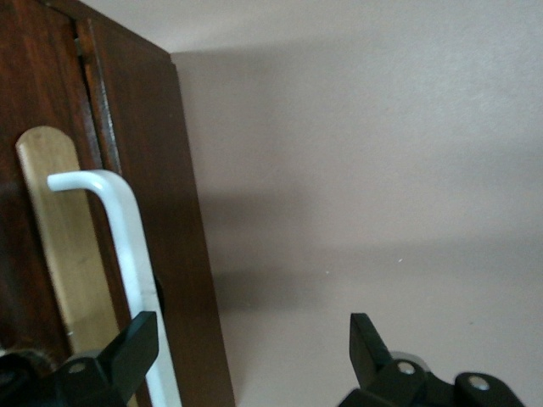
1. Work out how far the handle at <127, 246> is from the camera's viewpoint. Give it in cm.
Its depth is about 13.9 cm.
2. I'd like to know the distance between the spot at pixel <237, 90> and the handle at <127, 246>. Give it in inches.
Roughly 7.2 in.
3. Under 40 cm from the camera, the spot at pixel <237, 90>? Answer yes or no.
Yes.
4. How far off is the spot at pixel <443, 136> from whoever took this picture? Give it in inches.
10.0 in.
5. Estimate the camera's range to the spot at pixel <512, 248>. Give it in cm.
I'd say 25.9 cm.
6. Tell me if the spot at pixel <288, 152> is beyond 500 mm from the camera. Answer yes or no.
No.
